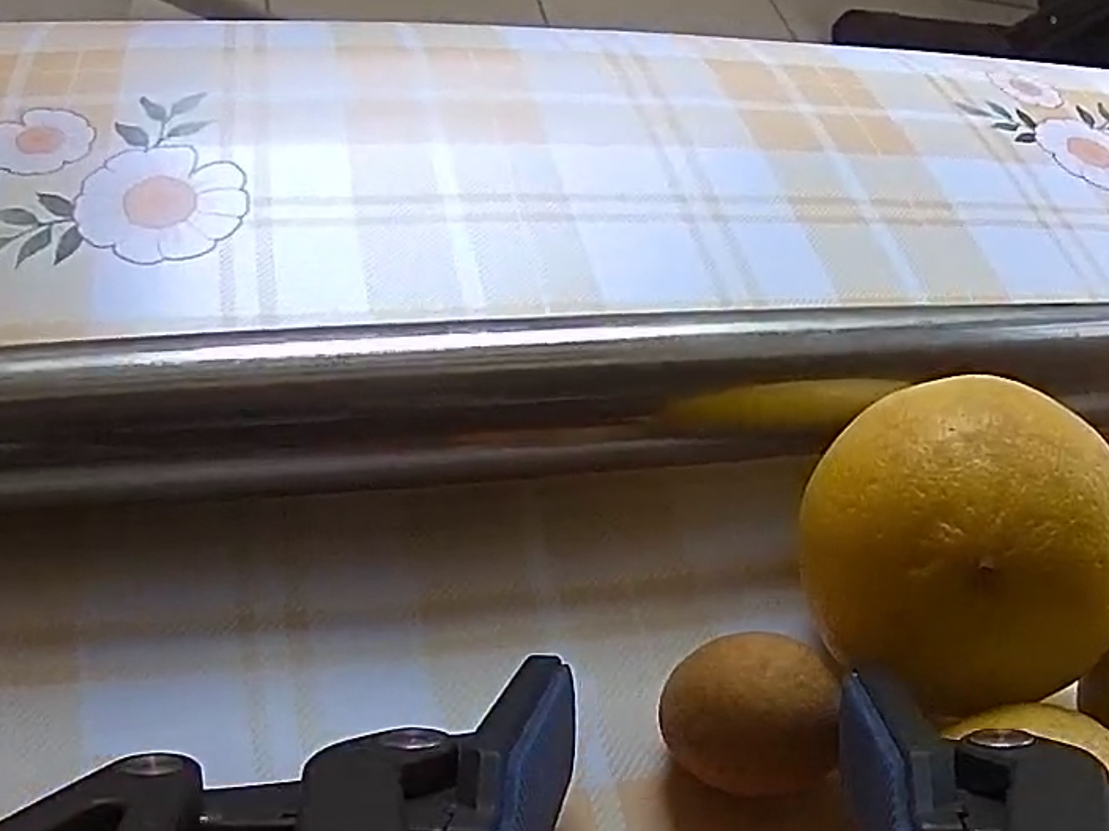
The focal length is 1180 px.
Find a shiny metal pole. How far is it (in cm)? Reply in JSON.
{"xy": [377, 405], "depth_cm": 18.4}
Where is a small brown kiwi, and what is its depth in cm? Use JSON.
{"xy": [753, 696], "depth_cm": 16.4}
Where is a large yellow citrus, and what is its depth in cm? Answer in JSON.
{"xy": [972, 534], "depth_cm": 16.3}
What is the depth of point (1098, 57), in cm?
124.1
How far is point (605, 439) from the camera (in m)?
0.20
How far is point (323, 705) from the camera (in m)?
0.17
